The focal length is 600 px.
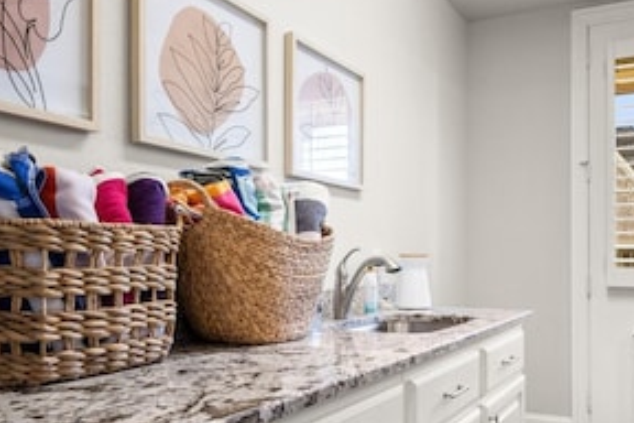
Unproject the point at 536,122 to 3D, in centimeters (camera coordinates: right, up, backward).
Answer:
(124, 50, -325)

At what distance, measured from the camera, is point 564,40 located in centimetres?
320

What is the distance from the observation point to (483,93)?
344cm

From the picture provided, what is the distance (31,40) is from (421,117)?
1937 mm

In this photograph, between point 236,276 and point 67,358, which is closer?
point 67,358

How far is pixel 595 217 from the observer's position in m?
3.00

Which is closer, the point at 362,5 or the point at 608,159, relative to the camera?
the point at 362,5

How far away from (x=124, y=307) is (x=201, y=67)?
2.66 feet

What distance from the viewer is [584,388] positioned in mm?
2958

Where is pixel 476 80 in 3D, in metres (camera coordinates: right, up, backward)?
(0.95, 0.76, -3.47)

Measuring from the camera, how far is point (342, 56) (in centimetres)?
233

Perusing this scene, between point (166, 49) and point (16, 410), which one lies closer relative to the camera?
point (16, 410)

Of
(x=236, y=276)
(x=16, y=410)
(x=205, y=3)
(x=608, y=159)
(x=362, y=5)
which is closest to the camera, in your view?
(x=16, y=410)

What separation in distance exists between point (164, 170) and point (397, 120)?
1379mm

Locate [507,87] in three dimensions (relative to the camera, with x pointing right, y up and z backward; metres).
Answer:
(1.10, 0.71, -3.37)

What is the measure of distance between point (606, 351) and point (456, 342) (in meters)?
1.88

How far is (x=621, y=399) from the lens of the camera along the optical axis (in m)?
2.85

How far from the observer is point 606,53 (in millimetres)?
3026

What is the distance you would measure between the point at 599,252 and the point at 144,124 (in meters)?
2.40

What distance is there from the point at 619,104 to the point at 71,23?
102 inches

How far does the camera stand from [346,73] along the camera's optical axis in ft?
7.69

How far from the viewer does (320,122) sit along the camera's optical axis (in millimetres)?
2179

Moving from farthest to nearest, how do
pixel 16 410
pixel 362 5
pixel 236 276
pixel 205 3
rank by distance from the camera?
pixel 362 5, pixel 205 3, pixel 236 276, pixel 16 410
